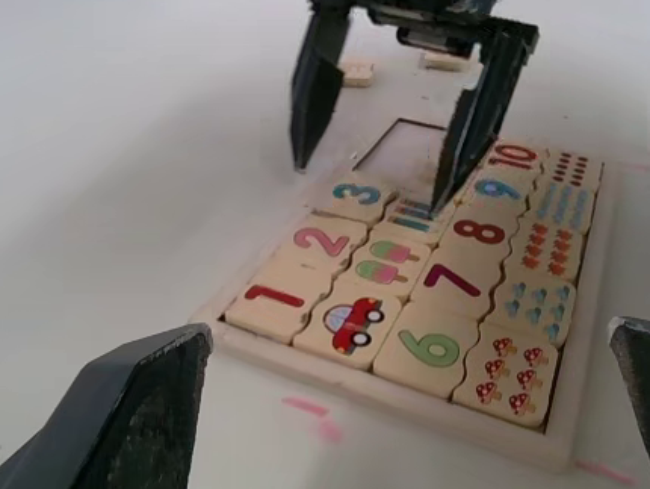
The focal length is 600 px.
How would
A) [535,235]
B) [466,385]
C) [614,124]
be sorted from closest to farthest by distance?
1. [466,385]
2. [535,235]
3. [614,124]

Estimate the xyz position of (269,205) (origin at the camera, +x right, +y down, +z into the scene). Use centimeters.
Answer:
(-2.4, -1.7, 26.9)

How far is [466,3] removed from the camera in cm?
25.0

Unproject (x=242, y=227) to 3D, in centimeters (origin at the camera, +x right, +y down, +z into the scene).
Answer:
(-3.4, -0.7, 25.5)

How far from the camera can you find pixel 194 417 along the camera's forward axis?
94 millimetres

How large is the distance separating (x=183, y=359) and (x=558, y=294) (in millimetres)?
171

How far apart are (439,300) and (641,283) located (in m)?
0.087

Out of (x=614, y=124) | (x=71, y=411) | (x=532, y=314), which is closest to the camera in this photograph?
(x=71, y=411)

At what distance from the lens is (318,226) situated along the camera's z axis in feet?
0.833

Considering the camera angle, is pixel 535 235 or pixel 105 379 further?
pixel 535 235

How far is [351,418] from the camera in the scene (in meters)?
0.178

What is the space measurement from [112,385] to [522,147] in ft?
0.932

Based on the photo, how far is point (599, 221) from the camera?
0.864 feet

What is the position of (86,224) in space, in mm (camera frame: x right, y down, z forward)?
(-98, -8, 254)

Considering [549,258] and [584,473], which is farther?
[549,258]

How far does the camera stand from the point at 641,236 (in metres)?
0.259

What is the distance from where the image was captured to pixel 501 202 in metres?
0.271

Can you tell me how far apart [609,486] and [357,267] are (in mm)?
116

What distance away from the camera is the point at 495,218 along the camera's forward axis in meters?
0.260

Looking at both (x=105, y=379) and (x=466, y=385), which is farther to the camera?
(x=466, y=385)

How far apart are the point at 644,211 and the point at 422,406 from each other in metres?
0.169

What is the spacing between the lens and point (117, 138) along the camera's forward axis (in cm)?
31.5

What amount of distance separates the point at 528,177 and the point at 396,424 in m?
0.161
